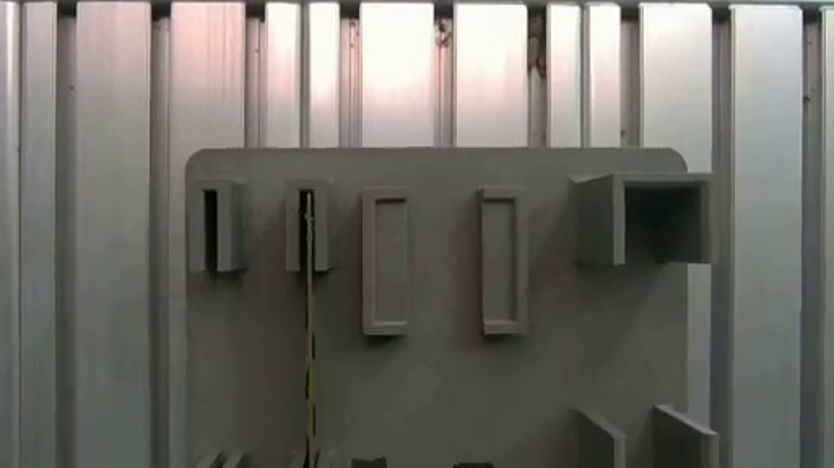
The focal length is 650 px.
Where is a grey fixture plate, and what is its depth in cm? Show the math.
Location: (459, 384)
Endpoints: (191, 383), (685, 383)
Span in pixels = 685 - 191 = 494 px
Real span ≈ 20.4 cm
Distance = focal length × real span / span in pixels = 650 × 20.4 / 494 = 26.8 cm
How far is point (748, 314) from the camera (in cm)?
27.4
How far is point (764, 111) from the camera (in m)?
0.28
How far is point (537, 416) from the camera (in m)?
0.27
